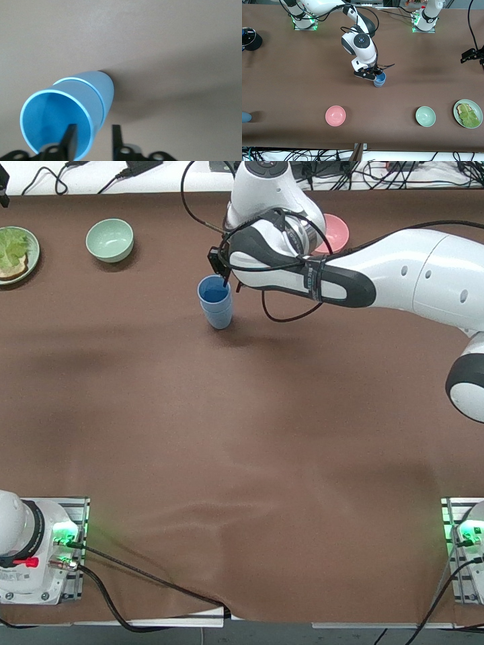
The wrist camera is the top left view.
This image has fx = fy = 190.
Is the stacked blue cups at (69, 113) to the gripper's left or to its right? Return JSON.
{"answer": "left"}
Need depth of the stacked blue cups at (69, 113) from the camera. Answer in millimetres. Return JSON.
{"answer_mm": 239}
